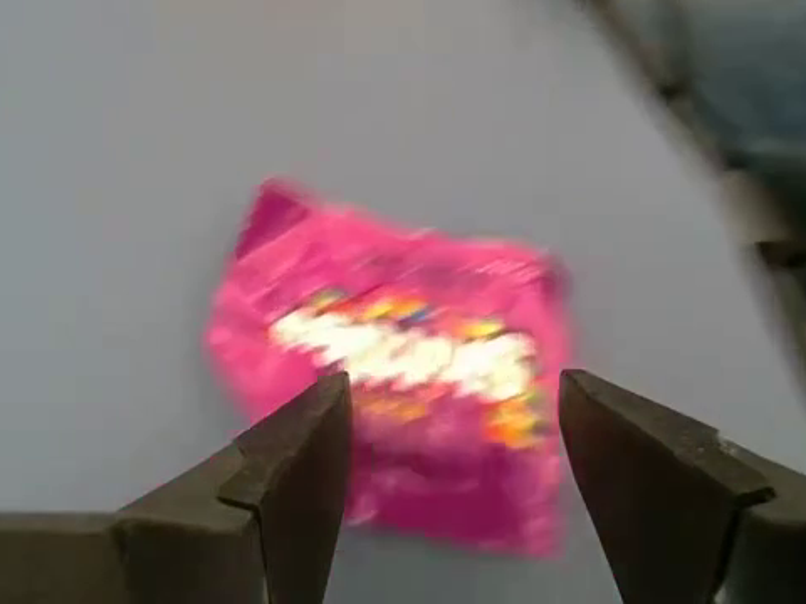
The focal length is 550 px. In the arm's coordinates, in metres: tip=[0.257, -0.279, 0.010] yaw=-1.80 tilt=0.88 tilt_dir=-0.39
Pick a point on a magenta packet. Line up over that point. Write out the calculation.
Magenta packet: pixel (397, 385)
Spot straight below the gripper: (442, 414)
Gap right in the image ≈ -0.011 m
Gap up in the image ≈ 0.007 m
Image right, in the arm's axes = (cos(yaw), sin(yaw)) = (cos(-1.80), sin(-1.80)) = (-0.227, -0.974)
Image up, in the arm's axes = (-sin(yaw), cos(yaw)) = (0.974, -0.227)
Move = gap right * image right + gap up * image up = -0.011 * (-0.227, -0.974) + 0.007 * (0.974, -0.227) = (0.009, 0.009) m
Goal = tip + move = (0.257, -0.279) + (0.009, 0.009) = (0.266, -0.270) m
Length of the move = sqrt(0.009^2 + 0.009^2) = 0.013 m
Already lined up (within 0.02 m)? 0.013 < 0.02, so yes
